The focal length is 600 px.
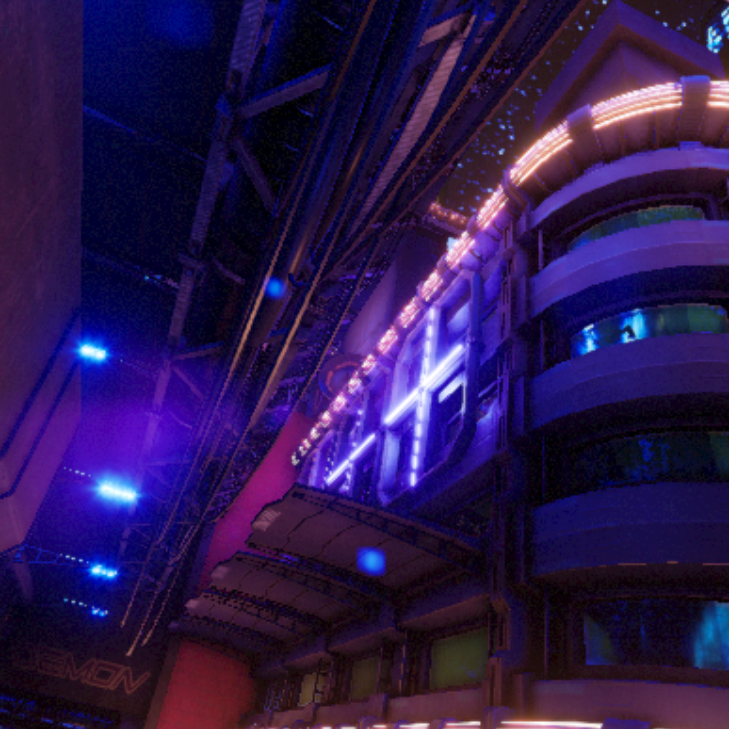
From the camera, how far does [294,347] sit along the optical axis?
9.99 metres

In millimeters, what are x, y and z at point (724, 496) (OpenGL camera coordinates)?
(5398, -2038, -9498)

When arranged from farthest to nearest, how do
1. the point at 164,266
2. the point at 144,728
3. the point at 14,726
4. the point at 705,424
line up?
the point at 14,726 → the point at 144,728 → the point at 164,266 → the point at 705,424

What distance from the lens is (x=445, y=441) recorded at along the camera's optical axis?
17.5 m

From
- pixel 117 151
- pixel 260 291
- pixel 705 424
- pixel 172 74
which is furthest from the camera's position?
pixel 117 151

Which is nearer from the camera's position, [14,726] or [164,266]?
[164,266]

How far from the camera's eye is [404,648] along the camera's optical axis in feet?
46.5

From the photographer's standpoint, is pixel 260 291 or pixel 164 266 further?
pixel 164 266

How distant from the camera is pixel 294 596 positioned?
17424 millimetres

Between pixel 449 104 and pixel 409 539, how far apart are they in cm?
1156

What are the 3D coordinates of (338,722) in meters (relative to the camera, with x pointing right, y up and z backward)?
(-0.76, -9.78, -15.77)

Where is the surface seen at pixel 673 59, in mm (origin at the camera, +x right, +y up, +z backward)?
(9623, 9537, -20658)

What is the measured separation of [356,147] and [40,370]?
5.75 meters

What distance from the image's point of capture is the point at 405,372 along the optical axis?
20821 millimetres

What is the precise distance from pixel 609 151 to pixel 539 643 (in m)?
11.6

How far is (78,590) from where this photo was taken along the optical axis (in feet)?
88.4

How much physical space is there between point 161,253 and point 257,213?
881 centimetres

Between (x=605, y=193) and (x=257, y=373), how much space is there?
914 centimetres

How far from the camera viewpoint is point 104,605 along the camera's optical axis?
2703 cm

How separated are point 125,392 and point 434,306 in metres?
11.8

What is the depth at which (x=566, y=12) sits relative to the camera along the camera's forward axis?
1.63 meters

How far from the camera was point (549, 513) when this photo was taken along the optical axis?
431 inches
